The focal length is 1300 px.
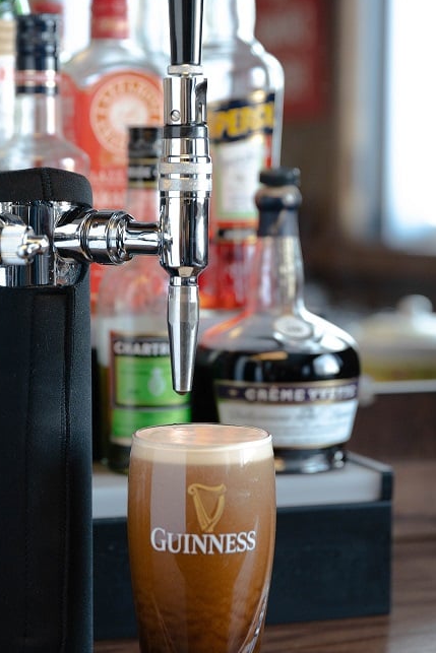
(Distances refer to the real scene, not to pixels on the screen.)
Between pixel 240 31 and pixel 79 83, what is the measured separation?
0.48 feet

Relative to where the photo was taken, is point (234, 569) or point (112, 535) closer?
point (234, 569)

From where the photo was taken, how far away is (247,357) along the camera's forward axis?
92 centimetres

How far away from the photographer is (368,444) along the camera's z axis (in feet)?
3.66

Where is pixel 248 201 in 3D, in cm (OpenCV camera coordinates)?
(2, -10, 103)

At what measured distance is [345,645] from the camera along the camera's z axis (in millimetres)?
862

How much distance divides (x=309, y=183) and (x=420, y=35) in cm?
41

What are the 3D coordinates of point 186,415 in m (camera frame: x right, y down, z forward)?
(-0.02, 0.06, 0.91)

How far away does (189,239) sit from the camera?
25.4 inches

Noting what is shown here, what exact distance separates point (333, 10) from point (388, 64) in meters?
0.18

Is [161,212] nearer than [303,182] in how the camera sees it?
Yes

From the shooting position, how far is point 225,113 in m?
1.03

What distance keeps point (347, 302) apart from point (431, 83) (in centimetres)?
51

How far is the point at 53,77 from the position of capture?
0.82 meters

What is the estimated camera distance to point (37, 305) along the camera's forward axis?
0.67m

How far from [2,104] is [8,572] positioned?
1.33 feet

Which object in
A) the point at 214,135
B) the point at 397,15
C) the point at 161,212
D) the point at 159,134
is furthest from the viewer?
the point at 397,15

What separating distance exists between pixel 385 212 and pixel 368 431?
1.84 m

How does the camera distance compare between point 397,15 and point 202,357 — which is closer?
point 202,357

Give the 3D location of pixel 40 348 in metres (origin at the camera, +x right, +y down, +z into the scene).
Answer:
(-0.09, 0.01, 0.67)

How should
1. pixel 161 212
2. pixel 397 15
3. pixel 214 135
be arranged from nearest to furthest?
1. pixel 161 212
2. pixel 214 135
3. pixel 397 15

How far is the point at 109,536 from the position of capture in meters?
0.86

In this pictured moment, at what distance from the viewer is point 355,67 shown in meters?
2.88
